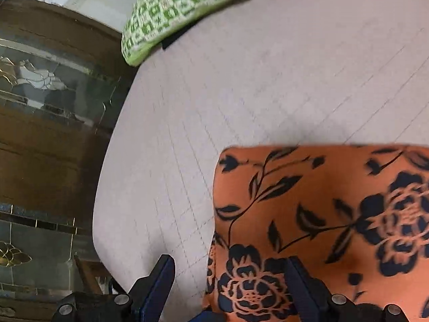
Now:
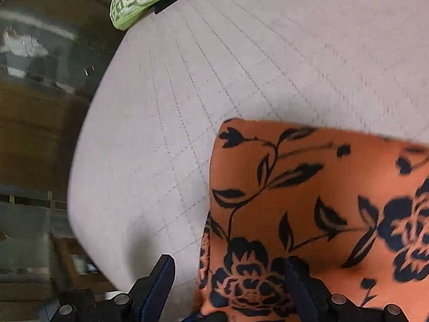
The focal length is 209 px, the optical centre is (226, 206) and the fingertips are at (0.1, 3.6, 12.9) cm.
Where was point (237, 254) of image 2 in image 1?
[236, 259]
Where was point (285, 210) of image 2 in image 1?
[272, 217]
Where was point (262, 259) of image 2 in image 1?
[256, 260]
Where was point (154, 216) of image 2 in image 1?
[171, 235]
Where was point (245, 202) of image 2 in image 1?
[240, 215]
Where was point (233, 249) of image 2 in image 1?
[233, 255]
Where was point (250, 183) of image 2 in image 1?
[244, 198]
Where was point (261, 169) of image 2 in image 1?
[252, 185]
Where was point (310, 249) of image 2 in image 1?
[295, 249]
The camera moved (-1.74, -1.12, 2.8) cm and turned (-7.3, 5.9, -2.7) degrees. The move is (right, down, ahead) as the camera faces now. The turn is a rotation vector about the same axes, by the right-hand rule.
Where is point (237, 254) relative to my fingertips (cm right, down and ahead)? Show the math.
Same point in image 1: (236, 259)
Lens distortion: small
With the camera's turn undone = (236, 259) rotated by (7.3, -5.9, 2.7) degrees = (213, 231)
Disparity in x = 213 - 237 = -24 px
Pixels from centre = 213 - 226 = -13 px
Depth = (focal length · move right - pixels from centre · move ahead) / disparity = (209 · (-1.74) - (-13) · 2.8) / (-24) = (-363.66 - (-36.4)) / (-24) = -327.26 / (-24) = 13.6 cm
Right of the camera ≈ 0.7 cm
Down from the camera ≈ 3.3 cm
From the fingertips = (right, down, depth) - fingertips = (0.7, 3.3, 13.6) - (0.1, 3.6, 12.9) = (0.6, -0.3, 0.7) cm
Is that point where the fingertips would close? maybe
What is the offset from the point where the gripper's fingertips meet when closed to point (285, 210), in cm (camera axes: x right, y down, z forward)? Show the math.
Same point in image 1: (272, 217)
Lens distortion: small
With the camera's turn undone = (272, 217) rotated by (7.3, -5.9, 2.7) degrees = (250, 192)
Disparity in x = 250 - 285 = -35 px
Pixels from centre = 250 - 226 = 24 px
Depth = (focal length · move right - pixels from centre · move ahead) / disparity = (209 · (-1.74) - 24 · 2.8) / (-35) = (-363.66 - 67.2) / (-35) = -430.86 / (-35) = 12.3 cm
Right of the camera = (x - centre x) · depth / focal length = (285 - 226) · 12.3 / 209 = 3.5 cm
Down from the camera = (y - centre y) · depth / focal length = (210 - 206) · 12.3 / 209 = 0.2 cm
From the fingertips = (right, down, depth) - fingertips = (3.5, 0.2, 12.3) - (0.1, 3.6, 12.9) = (3.4, -3.4, -0.6) cm
Is that point where the fingertips would close? no
